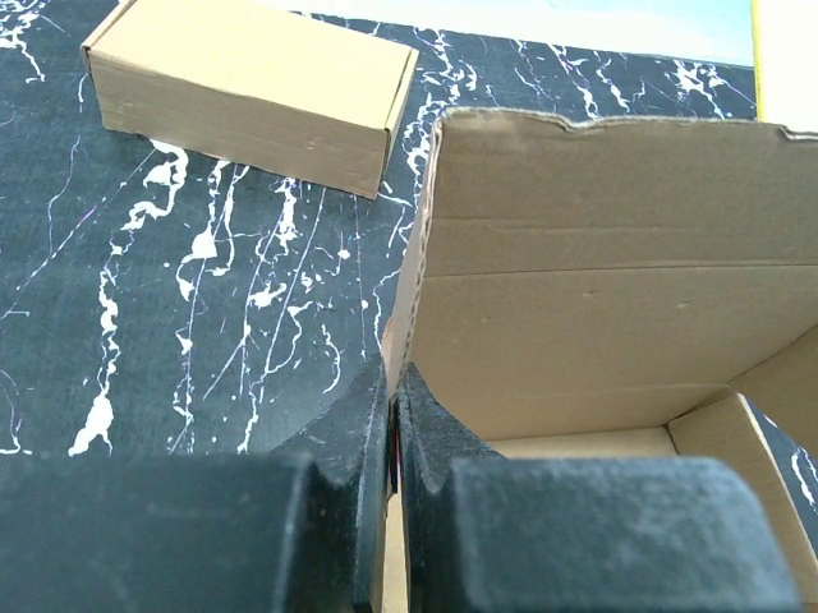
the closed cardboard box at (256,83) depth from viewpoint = 28.9 centimetres
